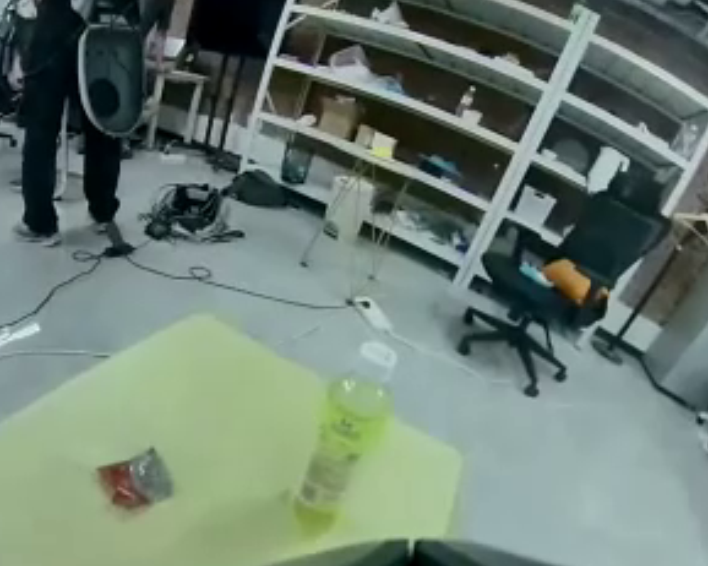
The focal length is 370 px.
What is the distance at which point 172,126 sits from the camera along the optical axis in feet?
12.396

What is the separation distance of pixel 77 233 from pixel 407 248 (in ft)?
6.924

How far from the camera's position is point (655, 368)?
89.40 inches

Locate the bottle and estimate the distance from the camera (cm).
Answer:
[341, 442], 26.8 cm

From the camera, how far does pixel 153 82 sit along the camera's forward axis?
318.1 cm

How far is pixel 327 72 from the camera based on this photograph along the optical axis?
2547 millimetres

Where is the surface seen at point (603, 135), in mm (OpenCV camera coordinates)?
(1756, -1152, 2310)

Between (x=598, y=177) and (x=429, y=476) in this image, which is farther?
(x=598, y=177)

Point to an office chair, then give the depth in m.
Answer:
(611, 236), 1.539 m

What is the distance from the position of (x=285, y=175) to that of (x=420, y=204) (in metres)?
1.093

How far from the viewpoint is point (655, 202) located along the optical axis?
1367mm

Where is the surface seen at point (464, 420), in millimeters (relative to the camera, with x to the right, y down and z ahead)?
(397, 493, 1229)

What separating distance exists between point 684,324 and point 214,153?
14.275ft

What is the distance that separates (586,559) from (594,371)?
5.039 ft

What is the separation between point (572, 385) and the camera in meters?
1.744

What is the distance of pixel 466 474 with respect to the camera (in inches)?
39.05

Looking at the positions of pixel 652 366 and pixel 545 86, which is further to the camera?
pixel 652 366

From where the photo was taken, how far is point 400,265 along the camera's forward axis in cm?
245.4

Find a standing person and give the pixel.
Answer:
(94,1)

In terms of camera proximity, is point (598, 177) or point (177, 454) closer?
point (177, 454)
